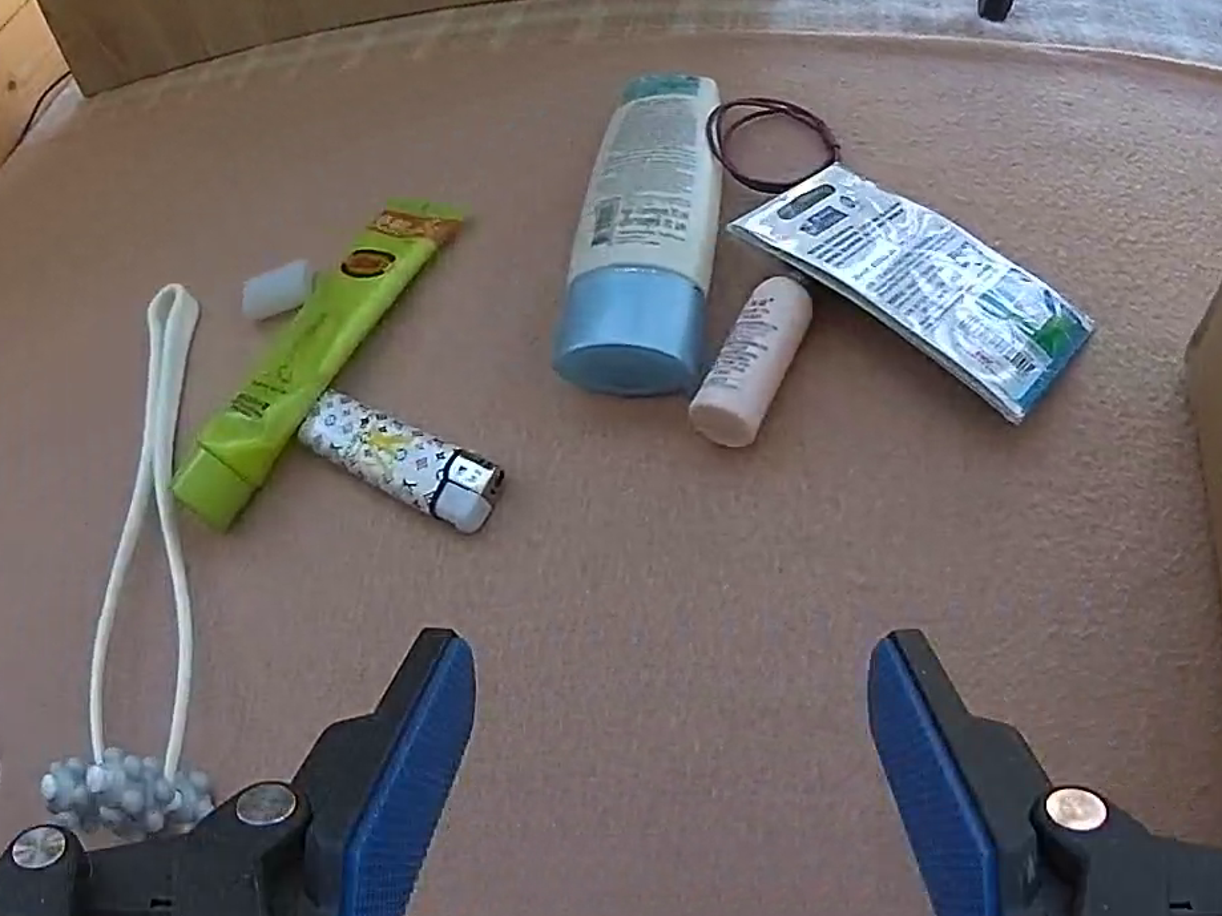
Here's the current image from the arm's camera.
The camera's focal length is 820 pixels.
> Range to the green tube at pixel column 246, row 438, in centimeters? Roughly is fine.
approx. 26 centimeters
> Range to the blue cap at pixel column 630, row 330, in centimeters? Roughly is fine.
approx. 24 centimeters
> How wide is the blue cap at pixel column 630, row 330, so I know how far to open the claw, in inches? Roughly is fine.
approx. 2 inches
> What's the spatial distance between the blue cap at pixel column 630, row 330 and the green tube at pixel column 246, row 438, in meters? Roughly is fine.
approx. 0.14 meters
